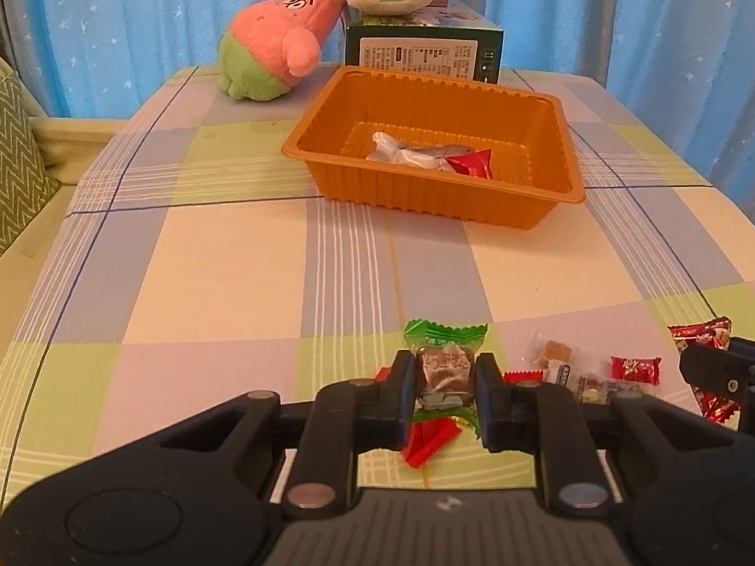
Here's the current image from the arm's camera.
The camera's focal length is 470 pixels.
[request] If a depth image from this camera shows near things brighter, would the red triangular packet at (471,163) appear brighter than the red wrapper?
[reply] no
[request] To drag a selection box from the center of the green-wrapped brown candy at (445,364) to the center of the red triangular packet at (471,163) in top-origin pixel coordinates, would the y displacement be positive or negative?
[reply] negative
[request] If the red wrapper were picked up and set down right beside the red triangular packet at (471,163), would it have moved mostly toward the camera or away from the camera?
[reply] away from the camera
